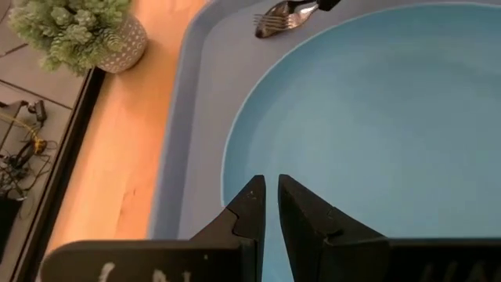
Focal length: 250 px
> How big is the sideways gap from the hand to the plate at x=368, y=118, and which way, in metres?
right: 0.083
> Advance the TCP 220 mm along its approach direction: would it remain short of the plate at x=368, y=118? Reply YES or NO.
NO
